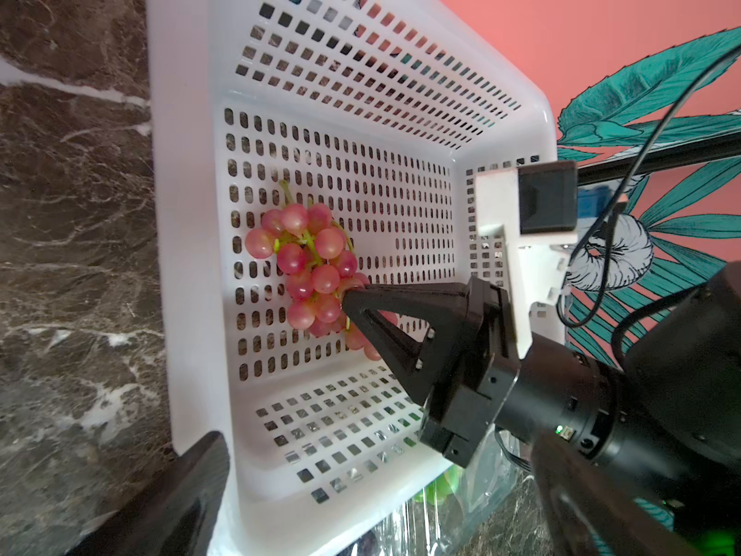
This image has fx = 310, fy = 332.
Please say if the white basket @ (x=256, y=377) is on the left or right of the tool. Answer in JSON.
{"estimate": "left"}
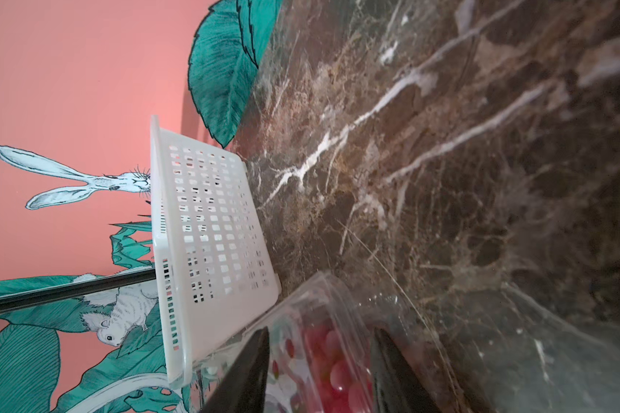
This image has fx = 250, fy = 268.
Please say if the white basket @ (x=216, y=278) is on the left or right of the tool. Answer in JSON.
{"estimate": "left"}
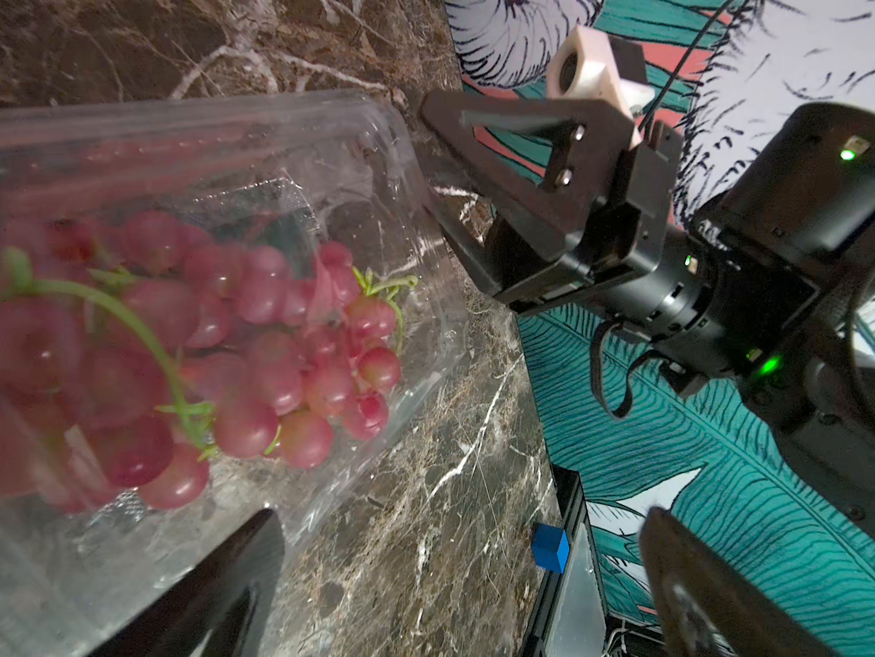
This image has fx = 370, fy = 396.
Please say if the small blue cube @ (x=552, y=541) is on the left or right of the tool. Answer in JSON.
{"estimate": "right"}
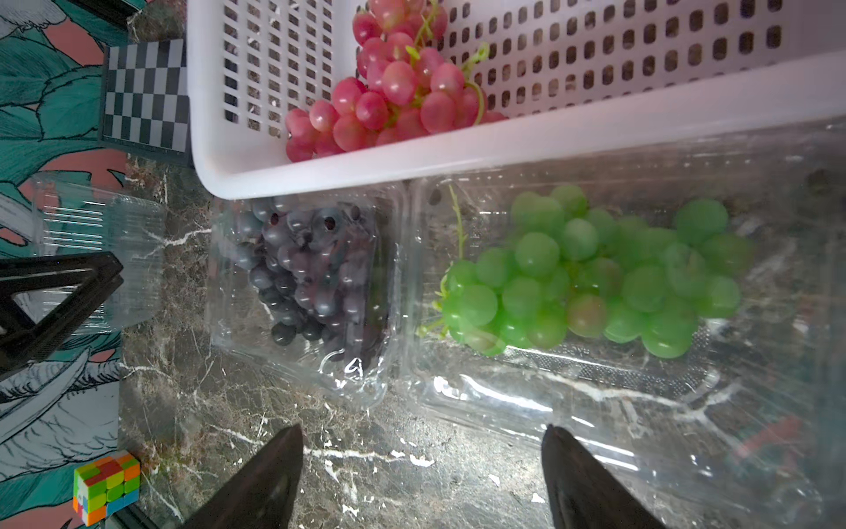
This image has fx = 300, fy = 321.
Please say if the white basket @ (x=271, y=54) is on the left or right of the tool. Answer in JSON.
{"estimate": "left"}
